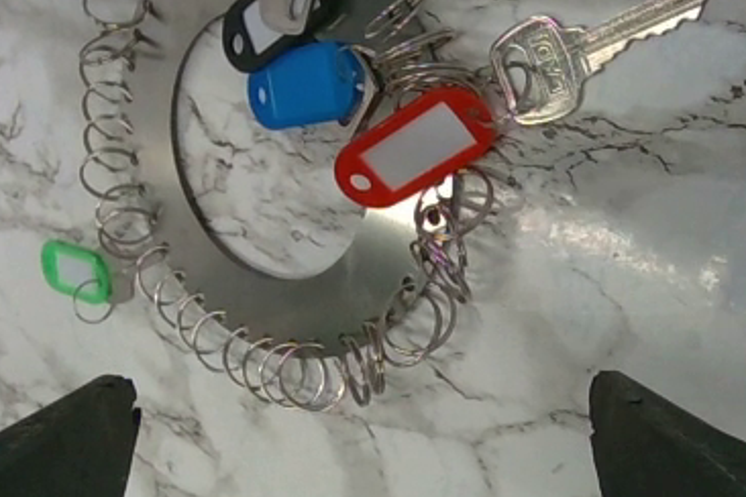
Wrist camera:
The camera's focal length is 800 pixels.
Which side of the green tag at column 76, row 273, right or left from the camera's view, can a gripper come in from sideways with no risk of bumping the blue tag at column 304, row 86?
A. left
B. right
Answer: A. left
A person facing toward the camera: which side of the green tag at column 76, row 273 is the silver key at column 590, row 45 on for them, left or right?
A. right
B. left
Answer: B. left
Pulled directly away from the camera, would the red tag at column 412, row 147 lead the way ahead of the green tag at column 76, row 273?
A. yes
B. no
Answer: B. no
